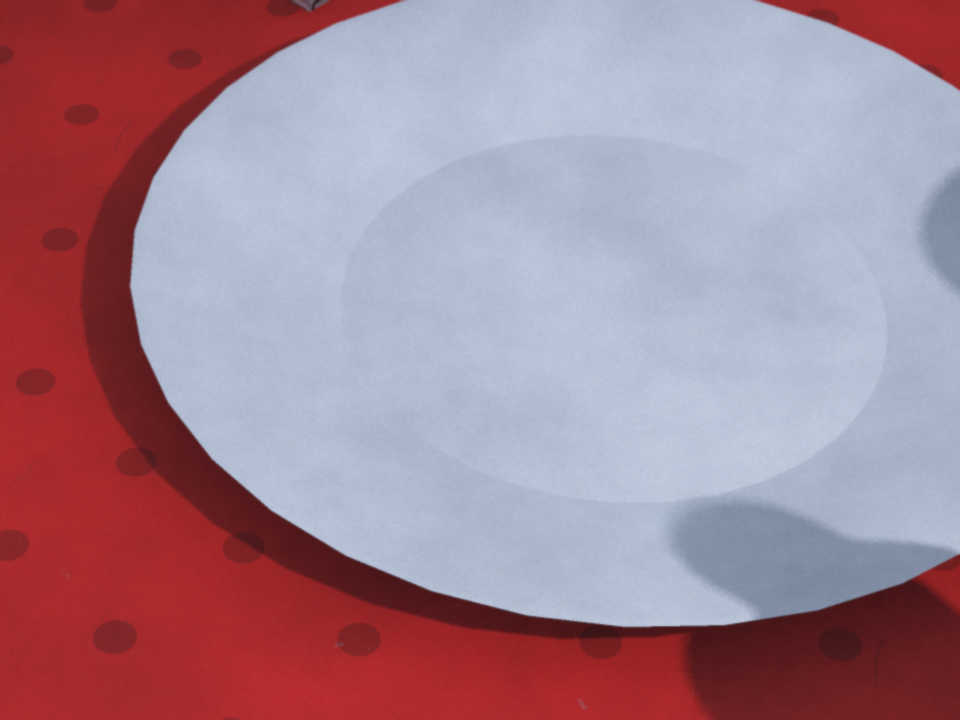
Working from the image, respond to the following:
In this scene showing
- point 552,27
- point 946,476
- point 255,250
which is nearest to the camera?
point 946,476

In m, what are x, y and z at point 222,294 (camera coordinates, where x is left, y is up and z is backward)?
(0.062, 0.016, -0.565)

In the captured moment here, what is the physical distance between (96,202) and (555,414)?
0.141m

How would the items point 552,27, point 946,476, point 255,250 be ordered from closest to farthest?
point 946,476 < point 255,250 < point 552,27

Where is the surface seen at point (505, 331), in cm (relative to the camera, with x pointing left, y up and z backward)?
(-0.6, 0.7, -57.3)

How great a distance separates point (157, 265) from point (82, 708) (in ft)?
0.397

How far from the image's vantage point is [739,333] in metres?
0.576

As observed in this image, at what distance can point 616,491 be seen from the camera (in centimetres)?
53.5

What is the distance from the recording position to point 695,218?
23.92 inches

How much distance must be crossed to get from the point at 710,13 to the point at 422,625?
0.730 ft

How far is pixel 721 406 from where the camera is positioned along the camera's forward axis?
21.93 inches

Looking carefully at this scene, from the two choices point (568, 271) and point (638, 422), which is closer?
point (638, 422)

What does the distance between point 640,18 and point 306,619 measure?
0.730ft

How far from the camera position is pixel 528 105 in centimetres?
63.4

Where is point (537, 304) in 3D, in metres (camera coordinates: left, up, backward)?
(-0.014, 0.014, -0.581)

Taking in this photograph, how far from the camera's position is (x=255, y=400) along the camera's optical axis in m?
0.538

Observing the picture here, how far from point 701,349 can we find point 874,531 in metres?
0.077

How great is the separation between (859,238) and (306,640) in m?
0.191

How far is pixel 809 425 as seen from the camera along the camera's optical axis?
21.79 inches

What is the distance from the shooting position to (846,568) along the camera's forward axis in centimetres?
50.2

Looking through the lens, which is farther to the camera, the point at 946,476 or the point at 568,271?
the point at 568,271

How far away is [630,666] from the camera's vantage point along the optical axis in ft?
1.651
